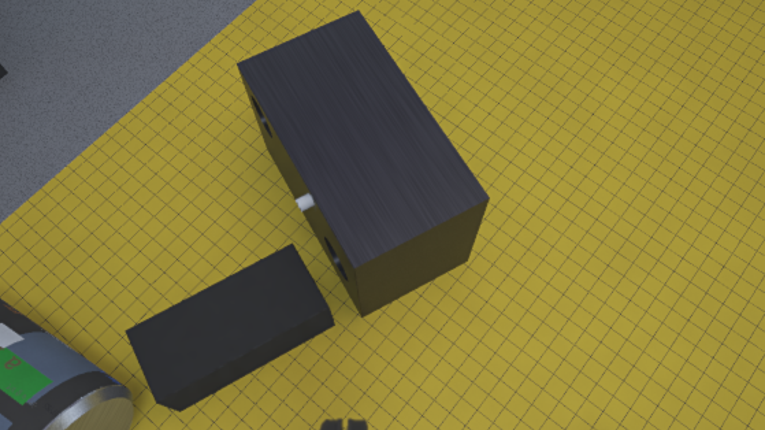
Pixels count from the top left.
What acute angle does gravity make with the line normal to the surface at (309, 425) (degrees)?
roughly 0 degrees
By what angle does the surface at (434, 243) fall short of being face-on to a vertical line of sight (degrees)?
roughly 90 degrees
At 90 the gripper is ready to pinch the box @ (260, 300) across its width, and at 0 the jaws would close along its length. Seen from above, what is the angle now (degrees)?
roughly 31 degrees
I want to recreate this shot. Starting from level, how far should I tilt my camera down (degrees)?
roughly 64 degrees
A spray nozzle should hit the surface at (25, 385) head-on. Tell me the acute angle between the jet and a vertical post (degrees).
roughly 29 degrees
